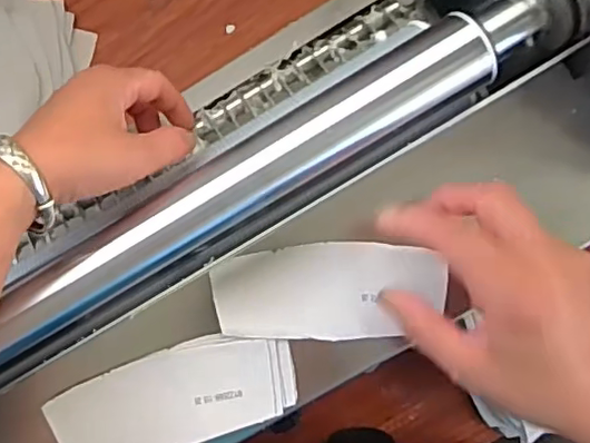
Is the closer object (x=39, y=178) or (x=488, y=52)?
(x=39, y=178)

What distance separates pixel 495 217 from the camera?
0.343m

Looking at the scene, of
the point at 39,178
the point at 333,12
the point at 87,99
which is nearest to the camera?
the point at 39,178

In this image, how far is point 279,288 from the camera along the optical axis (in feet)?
1.304

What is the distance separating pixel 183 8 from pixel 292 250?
0.297 meters

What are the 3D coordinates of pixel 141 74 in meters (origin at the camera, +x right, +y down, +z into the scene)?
(-0.090, -0.085, 0.372)

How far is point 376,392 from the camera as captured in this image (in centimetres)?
60.4

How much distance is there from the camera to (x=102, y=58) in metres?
0.572

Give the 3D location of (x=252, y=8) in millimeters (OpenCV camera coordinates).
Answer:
(-44, -188, 594)

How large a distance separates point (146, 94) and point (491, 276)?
0.208 meters

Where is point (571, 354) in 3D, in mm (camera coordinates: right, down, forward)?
(119, 60, 322)

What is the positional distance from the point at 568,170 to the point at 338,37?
158 mm

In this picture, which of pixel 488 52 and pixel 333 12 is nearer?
pixel 488 52

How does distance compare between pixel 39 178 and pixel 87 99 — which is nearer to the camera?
pixel 39 178

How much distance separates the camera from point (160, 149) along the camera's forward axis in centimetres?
35.3

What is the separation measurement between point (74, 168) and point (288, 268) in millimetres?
144

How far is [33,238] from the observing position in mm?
408

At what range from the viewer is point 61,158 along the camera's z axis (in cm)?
31.7

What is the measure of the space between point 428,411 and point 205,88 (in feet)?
1.140

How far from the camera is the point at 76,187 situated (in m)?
0.326

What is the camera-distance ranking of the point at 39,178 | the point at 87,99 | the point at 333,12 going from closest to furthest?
the point at 39,178 < the point at 87,99 < the point at 333,12

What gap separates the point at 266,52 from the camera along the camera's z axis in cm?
45.4

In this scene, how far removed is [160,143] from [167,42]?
0.854ft
